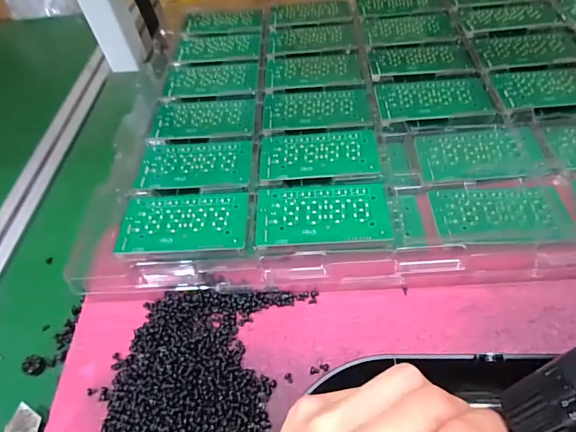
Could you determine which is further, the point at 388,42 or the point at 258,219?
the point at 388,42

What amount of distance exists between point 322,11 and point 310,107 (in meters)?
0.202

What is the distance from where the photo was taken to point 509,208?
347 mm

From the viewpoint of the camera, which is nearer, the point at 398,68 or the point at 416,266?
the point at 416,266

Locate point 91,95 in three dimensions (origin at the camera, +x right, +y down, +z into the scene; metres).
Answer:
(-0.249, -0.154, 0.537)

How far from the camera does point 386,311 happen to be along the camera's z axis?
31.7 cm

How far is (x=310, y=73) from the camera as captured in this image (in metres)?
0.474

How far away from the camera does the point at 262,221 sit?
347mm

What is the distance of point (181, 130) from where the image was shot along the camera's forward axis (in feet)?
1.410

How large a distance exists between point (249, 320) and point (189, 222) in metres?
0.097

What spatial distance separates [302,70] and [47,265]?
12.88 inches

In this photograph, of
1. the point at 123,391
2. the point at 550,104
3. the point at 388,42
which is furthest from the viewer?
the point at 388,42

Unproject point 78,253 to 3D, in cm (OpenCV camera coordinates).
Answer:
(-17.2, 3.1, 34.9)

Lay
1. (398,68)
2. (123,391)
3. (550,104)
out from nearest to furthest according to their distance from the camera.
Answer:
(123,391), (550,104), (398,68)

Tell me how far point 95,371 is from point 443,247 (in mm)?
279

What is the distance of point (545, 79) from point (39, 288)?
51.6 centimetres

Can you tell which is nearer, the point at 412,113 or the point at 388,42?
the point at 412,113

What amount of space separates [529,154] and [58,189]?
457 mm

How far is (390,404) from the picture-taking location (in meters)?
0.171

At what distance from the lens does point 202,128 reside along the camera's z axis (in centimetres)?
43.0

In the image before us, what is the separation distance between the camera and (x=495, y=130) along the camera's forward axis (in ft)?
1.299

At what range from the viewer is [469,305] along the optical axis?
1.018ft

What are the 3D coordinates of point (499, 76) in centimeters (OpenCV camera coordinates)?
(21.6, -14.2, 43.0)
